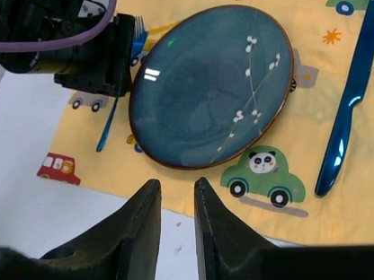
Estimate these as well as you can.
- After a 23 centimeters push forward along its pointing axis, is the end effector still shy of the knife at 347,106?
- No
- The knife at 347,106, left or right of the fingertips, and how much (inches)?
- Right: 6.2 inches
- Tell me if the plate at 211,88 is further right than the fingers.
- Yes
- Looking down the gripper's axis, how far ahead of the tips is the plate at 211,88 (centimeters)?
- 24.1 centimeters
